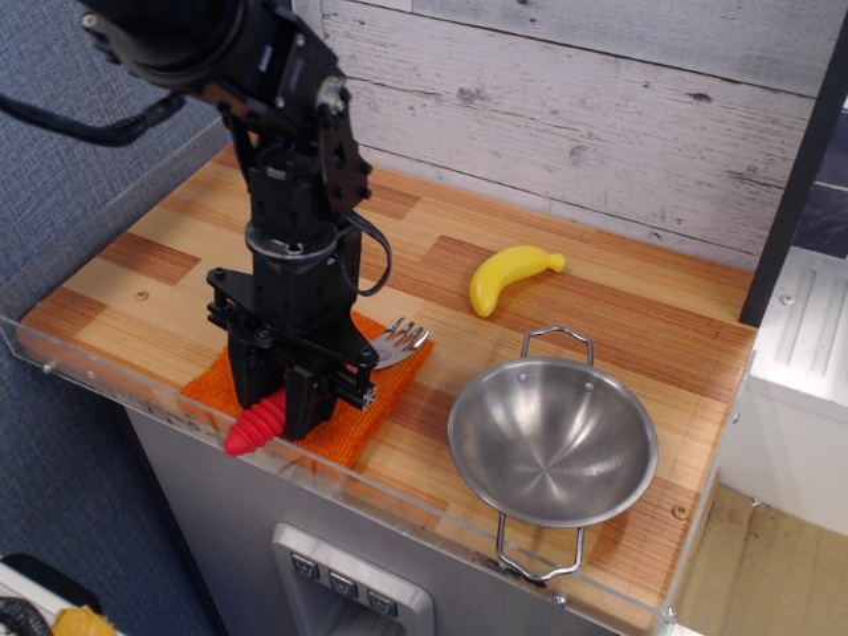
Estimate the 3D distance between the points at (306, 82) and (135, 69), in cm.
6.6
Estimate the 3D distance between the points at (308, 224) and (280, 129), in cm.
4.5
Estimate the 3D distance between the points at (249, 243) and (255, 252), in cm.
0.5
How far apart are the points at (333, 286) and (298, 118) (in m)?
0.101
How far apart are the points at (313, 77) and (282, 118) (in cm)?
2.1
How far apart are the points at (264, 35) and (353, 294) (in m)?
0.154
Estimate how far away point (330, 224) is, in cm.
35.3
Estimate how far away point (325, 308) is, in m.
0.375
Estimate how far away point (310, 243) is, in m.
0.340
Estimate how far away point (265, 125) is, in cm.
30.5
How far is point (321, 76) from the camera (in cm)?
29.2
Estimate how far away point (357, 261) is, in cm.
38.0
